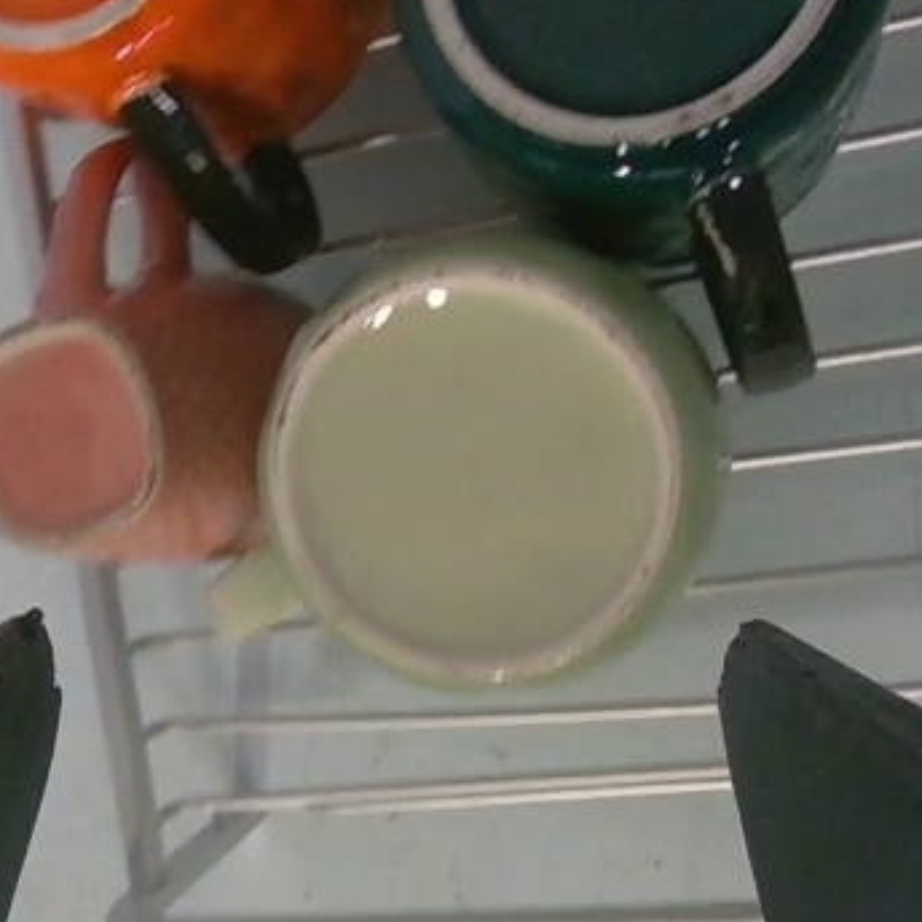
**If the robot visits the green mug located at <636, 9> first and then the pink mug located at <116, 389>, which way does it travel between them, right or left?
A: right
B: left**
B

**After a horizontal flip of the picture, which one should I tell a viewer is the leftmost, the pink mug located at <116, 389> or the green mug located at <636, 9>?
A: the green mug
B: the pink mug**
A

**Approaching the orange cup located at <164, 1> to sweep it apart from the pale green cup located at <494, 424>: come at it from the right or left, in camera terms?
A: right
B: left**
A

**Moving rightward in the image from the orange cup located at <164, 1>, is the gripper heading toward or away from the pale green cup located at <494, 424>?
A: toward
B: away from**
A

